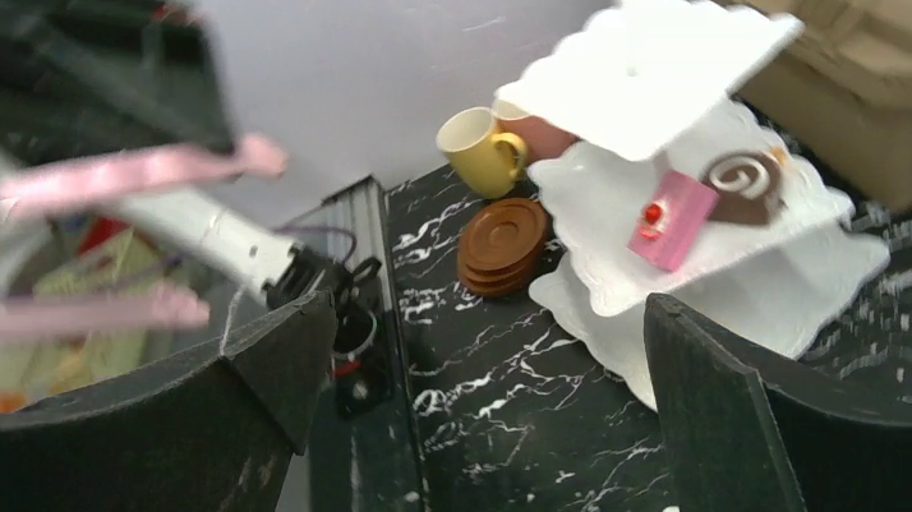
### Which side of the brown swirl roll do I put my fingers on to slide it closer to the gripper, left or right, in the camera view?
right

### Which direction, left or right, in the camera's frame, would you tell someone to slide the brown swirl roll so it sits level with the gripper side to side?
left

